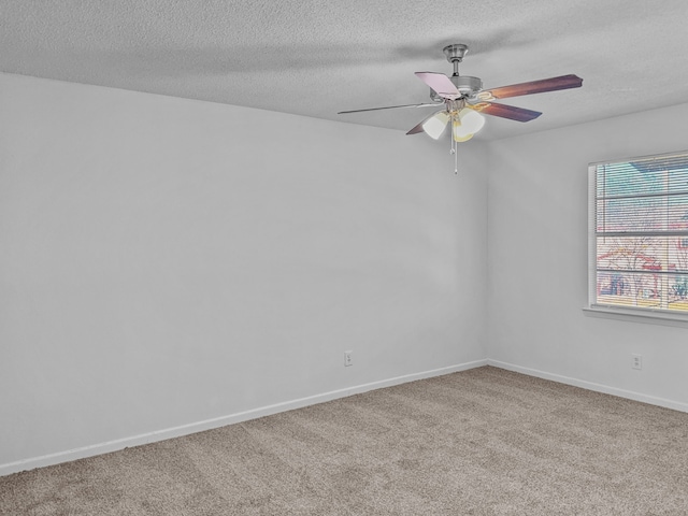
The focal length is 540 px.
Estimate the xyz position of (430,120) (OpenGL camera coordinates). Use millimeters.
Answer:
(458, 725, -2863)

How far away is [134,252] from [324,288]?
1.49 meters

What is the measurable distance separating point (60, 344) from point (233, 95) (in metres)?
1.88

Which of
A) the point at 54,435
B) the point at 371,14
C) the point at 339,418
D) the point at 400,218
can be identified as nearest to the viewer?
the point at 371,14

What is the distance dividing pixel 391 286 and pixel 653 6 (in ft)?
9.51

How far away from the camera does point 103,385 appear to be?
3.34 m

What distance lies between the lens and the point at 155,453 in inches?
131

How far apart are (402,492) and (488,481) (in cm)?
48

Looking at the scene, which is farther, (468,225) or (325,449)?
(468,225)

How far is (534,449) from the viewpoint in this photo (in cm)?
328

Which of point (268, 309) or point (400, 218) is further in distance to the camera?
point (400, 218)

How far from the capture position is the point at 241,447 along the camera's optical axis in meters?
3.38

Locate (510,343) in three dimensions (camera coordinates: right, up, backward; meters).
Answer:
(1.61, -0.83, -5.25)

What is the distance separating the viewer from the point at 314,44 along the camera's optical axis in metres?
2.68

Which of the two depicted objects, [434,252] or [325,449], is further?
[434,252]

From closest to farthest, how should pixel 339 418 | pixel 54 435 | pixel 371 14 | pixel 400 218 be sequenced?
pixel 371 14 < pixel 54 435 < pixel 339 418 < pixel 400 218

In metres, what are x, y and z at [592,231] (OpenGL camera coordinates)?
(2.10, 0.22, -4.57)

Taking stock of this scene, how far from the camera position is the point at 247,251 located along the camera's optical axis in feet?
12.8

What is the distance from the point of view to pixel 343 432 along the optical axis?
361cm

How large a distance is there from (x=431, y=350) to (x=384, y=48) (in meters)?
3.05

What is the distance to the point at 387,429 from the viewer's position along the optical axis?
367cm

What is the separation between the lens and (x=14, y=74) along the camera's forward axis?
303cm

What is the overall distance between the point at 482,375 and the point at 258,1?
3.91m
